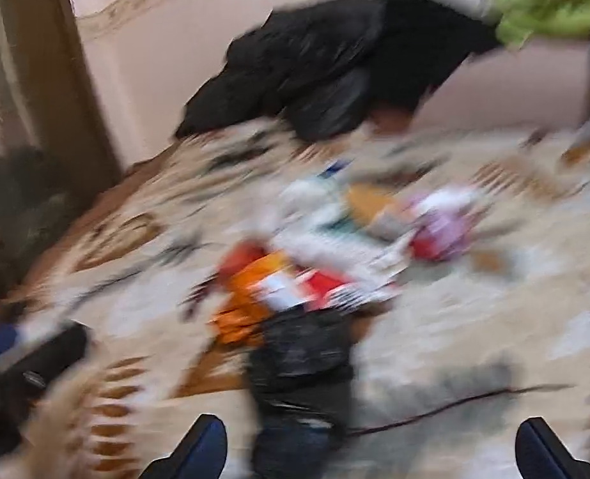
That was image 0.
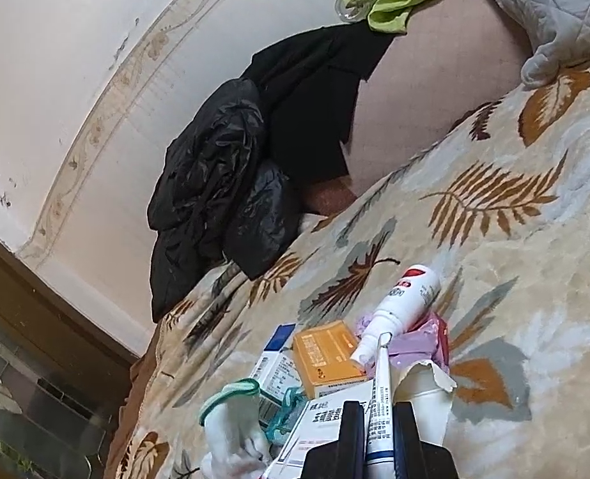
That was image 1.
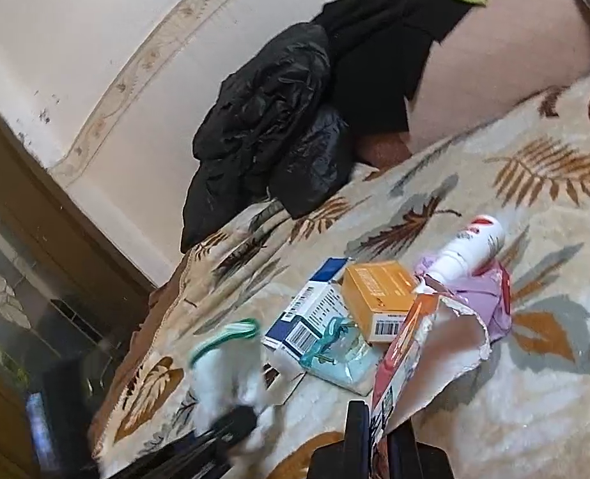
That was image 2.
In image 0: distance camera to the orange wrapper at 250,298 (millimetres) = 268
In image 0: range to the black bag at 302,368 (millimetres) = 202
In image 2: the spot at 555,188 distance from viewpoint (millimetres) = 286
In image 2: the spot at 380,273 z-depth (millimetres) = 311
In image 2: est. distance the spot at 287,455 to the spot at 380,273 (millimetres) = 160
